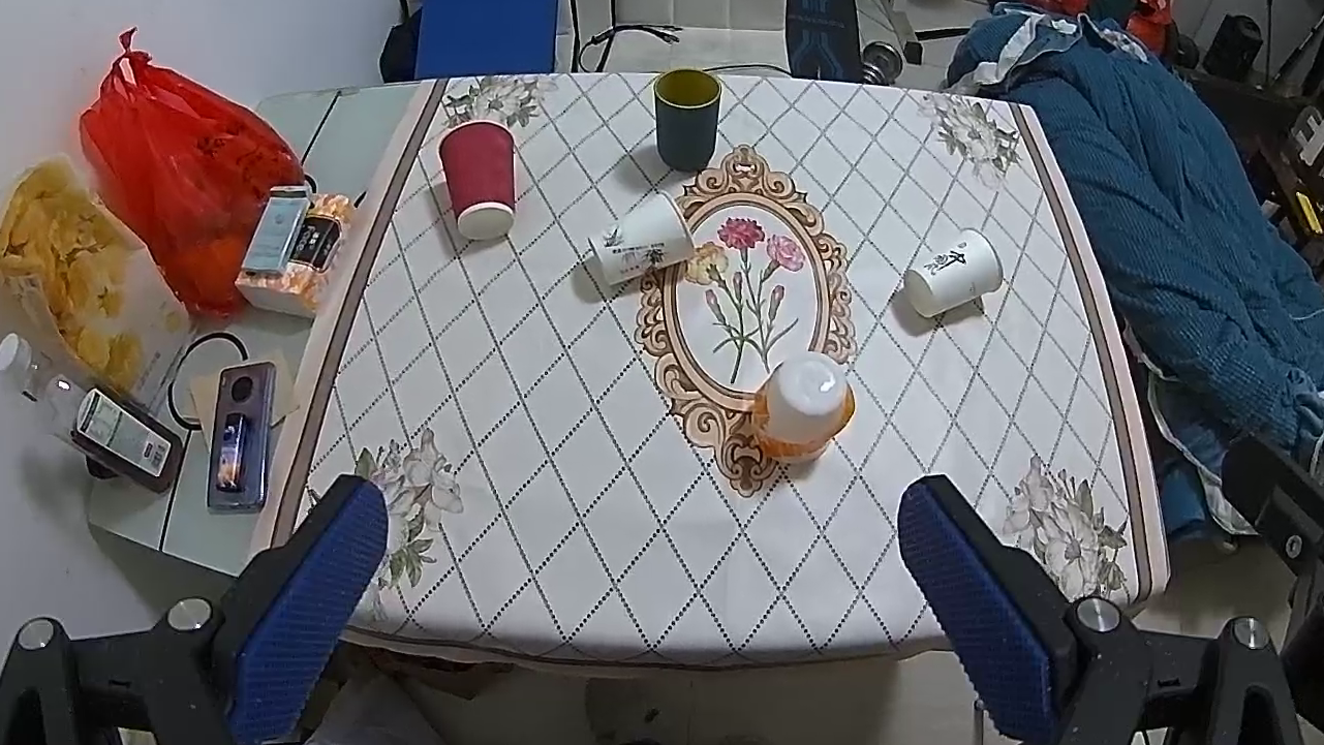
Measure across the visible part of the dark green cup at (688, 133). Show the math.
Actual size ≈ 11.8 cm
Opposite edges: (688, 69), (688, 173)
Size in pixels = 173 − 69 = 104 px
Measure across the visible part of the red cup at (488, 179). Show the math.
Actual size ≈ 7.3 cm
Opposite edges: (446, 180), (513, 179)
Size in pixels = √((513 − 446)² + (180 − 179)²) = 67 px
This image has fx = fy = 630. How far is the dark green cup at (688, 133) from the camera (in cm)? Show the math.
Depth = focal length × actual size ÷ size in pixels = 630 × 11.8 ÷ 104 = 71.5 cm
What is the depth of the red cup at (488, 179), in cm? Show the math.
Depth = focal length × actual size ÷ size in pixels = 630 × 7.3 ÷ 67 = 68.6 cm
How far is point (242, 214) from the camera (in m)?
0.624
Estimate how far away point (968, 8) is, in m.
2.257
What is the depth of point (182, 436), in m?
0.552
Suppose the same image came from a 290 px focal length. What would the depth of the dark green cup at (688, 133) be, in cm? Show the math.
Depth = focal length × actual size ÷ size in pixels = 290 × 11.8 ÷ 104 = 32.9 cm
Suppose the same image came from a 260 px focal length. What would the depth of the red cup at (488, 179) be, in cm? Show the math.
Depth = focal length × actual size ÷ size in pixels = 260 × 7.3 ÷ 67 = 28.3 cm
